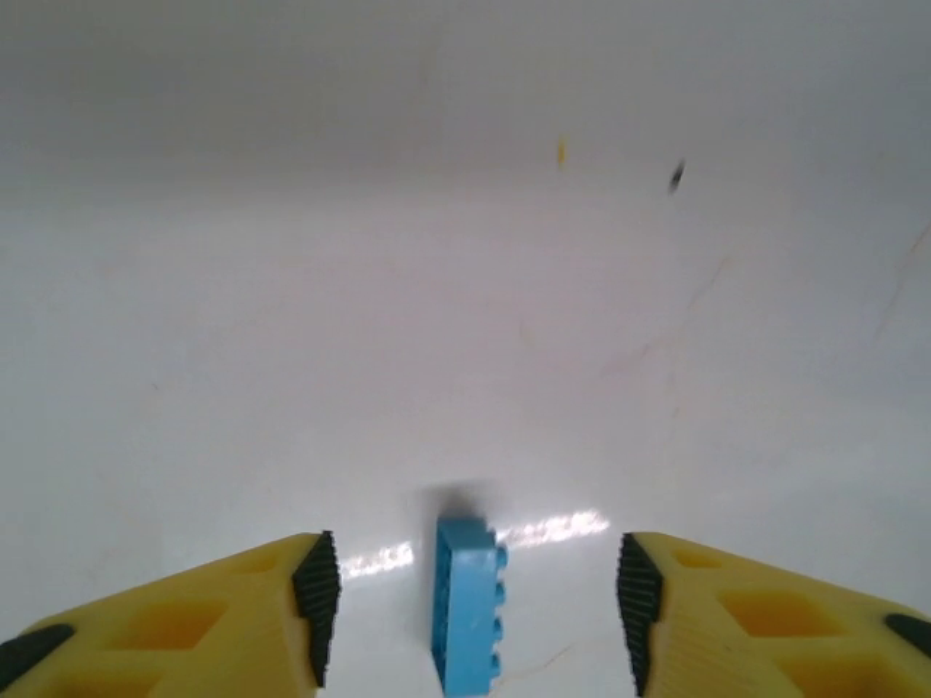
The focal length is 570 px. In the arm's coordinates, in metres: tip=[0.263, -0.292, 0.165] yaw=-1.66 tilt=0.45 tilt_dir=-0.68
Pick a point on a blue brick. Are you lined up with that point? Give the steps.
Blue brick: pixel (470, 559)
Spot straight below the gripper: (379, 406)
Offset right in the image ≈ 0.031 m
Offset up in the image ≈ -0.057 m
Image right, in the arm's axes = (cos(yaw), sin(yaw)) = (cos(-1.66), sin(-1.66)) = (-0.089, -0.996)
Image up, in the arm's axes = (-sin(yaw), cos(yaw)) = (0.996, -0.089)
Move = offset right × image right + offset up × image up = 0.031 × (-0.089, -0.996) + (-0.057) × (0.996, -0.089) = (-0.060, -0.026) m
Goal = tip + move = (0.263, -0.292) + (-0.060, -0.026) = (0.203, -0.318) m
Length of the move = √((-0.060)² + (-0.026)²) = 0.065 m
Lined up (within 0.02 m)? 0.065 ≥ 0.02, so no
